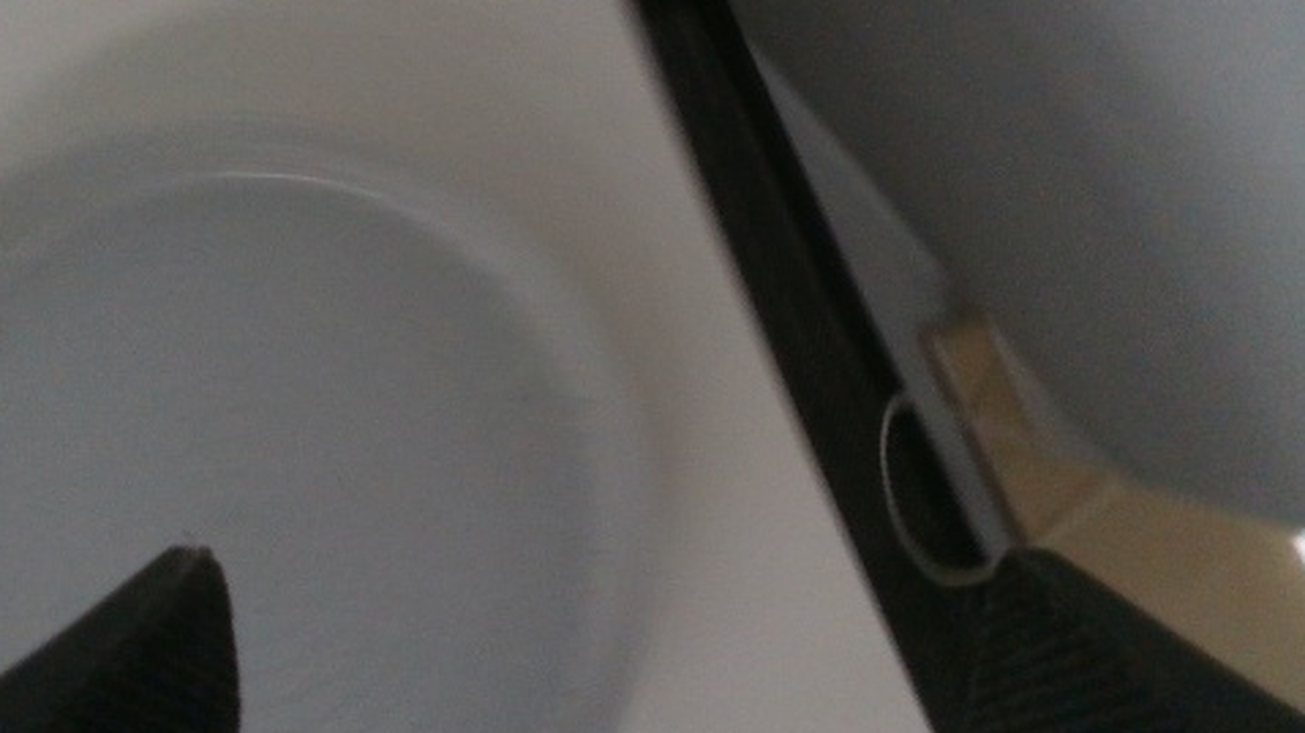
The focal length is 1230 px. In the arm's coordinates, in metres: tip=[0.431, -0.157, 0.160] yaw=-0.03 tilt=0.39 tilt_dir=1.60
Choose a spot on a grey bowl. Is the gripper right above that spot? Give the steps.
Grey bowl: at (192, 486)
Spot straight below the gripper: (574, 497)
Gap right in the image ≈ -0.087 m
Gap up in the image ≈ 0.002 m
Image right, in the arm's axes = (cos(yaw), sin(yaw)) = (cos(-0.03), sin(-0.03)) = (1.000, -0.030)
Image up, in the arm's axes = (-sin(yaw), cos(yaw)) = (0.030, 1.000)
Move = gap right × image right + gap up × image up = -0.087 × (1.000, -0.030) + 0.002 × (0.030, 1.000) = (-0.087, 0.005) m
Goal = tip + move = (0.431, -0.157) + (-0.087, 0.005) = (0.344, -0.152) m
Distance to move = √((-0.087)² + 0.005²) = 0.087 m
Lined up (within 0.02 m)? 0.087 ≥ 0.02, so no
